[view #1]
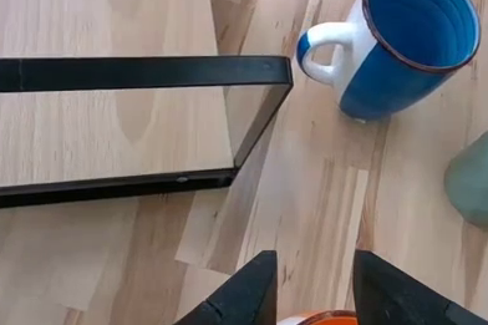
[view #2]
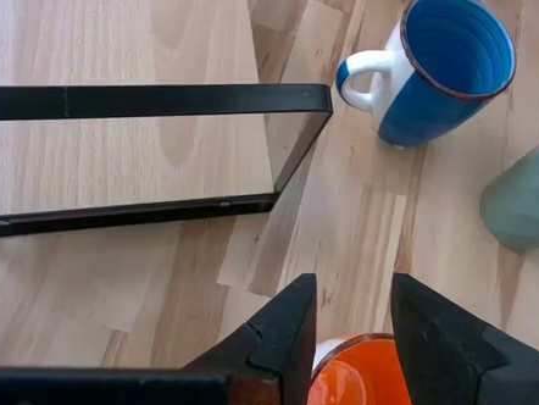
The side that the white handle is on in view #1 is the right.
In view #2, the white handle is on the right.
